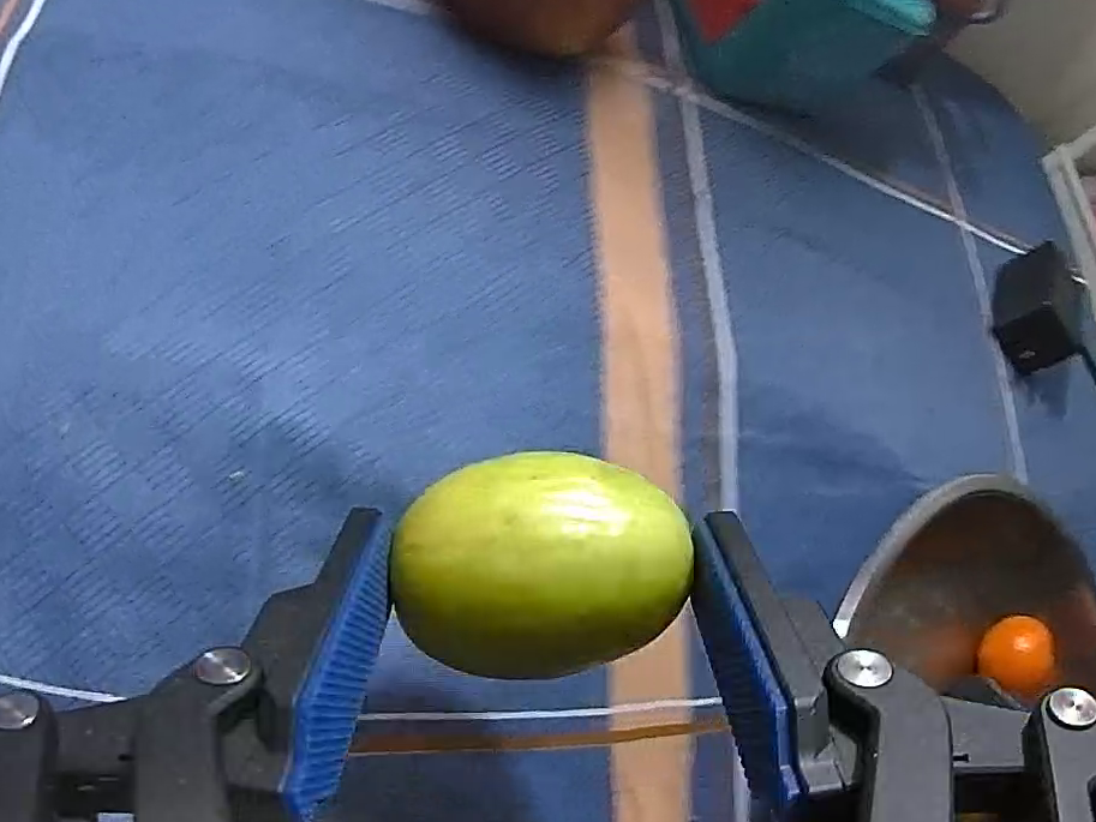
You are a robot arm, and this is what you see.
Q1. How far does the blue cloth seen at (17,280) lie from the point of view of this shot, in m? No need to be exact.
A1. 0.15 metres

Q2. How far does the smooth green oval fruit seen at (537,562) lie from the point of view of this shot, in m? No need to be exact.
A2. 0.10 metres

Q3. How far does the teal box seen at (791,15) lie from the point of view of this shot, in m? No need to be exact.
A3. 0.26 metres

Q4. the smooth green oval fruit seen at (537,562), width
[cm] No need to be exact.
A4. 5 centimetres

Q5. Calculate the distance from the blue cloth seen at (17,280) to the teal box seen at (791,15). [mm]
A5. 279 millimetres

